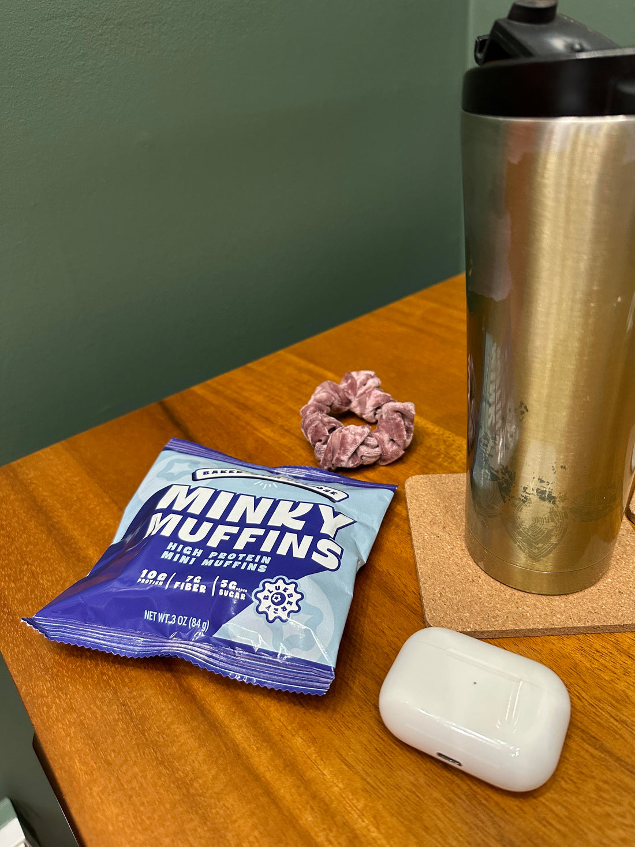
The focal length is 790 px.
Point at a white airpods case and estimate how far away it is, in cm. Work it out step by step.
Location: (477, 708)
Edge pixels: (391, 667), (560, 749)
Span in the image = sqrt((560 - 391)^2 + (749 - 667)^2) = 188 px
Physical span ≈ 5.9 cm
Distance from the camera = focal length * physical span / span in the image = 790 * 5.9 / 188 = 24.8 cm
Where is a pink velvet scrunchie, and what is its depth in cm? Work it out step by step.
Location: (353, 436)
Edge pixels: (301, 414), (413, 429)
Span in the image = sqrt((413 - 301)^2 + (429 - 414)^2) = 113 px
Physical span ≈ 5.6 cm
Distance from the camera = focal length * physical span / span in the image = 790 * 5.6 / 113 = 39.2 cm
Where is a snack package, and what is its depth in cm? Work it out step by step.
Location: (228, 570)
Edge pixels: (23, 618), (376, 534)
Span in the image = sqrt((376 - 23)^2 + (618 - 534)^2) = 363 px
Physical span ≈ 13.5 cm
Distance from the camera = focal length * physical span / span in the image = 790 * 13.5 / 363 = 29.4 cm
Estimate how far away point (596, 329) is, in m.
0.237
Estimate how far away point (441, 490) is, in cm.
34.9
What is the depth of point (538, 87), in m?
0.212
